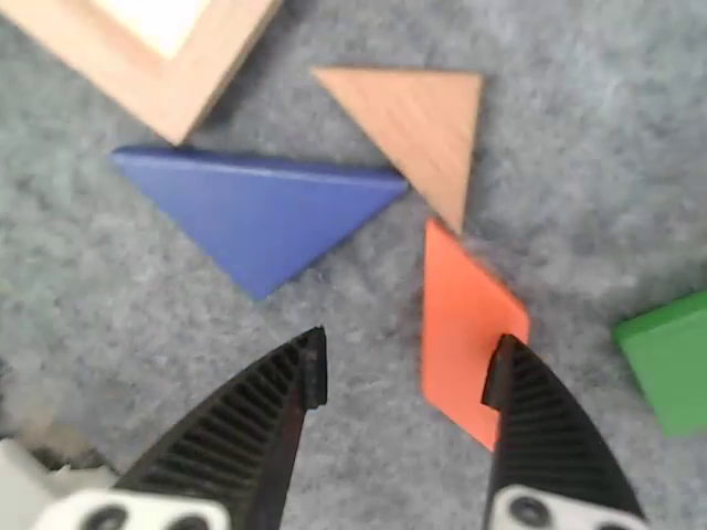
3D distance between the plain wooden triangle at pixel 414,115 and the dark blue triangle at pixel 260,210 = 4.1 centimetres
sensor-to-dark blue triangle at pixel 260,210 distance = 11.6 centimetres
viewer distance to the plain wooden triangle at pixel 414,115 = 10.3 centimetres
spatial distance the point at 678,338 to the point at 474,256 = 5.2 centimetres
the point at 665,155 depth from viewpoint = 11.0 centimetres
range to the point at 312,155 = 11.7 centimetres
